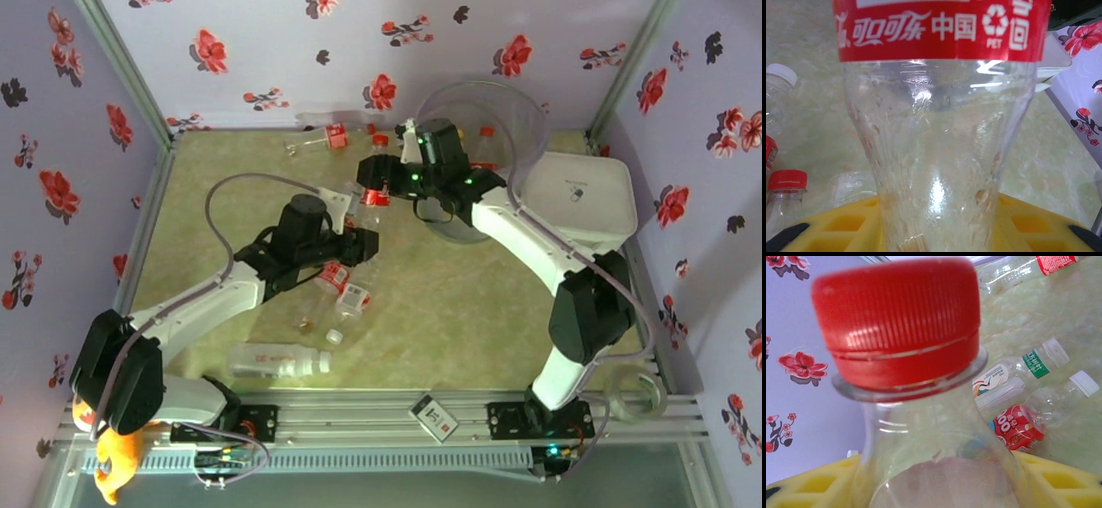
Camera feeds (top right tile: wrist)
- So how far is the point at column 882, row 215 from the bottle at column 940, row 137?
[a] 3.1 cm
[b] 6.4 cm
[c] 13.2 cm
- a
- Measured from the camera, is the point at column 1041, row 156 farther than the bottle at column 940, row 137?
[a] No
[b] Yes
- b
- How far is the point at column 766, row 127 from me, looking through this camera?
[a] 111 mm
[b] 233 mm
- b
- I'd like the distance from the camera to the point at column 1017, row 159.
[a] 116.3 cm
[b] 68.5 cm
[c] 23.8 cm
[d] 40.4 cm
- d
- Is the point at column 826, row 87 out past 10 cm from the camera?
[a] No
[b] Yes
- b
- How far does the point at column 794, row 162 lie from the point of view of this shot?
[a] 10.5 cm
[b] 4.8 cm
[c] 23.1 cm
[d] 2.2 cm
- c
